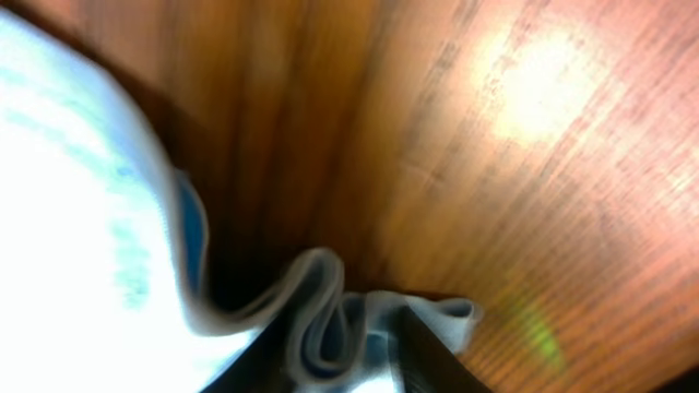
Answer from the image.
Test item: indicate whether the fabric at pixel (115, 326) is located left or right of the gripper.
From the hand's current position, the fabric at pixel (115, 326) is to the left.
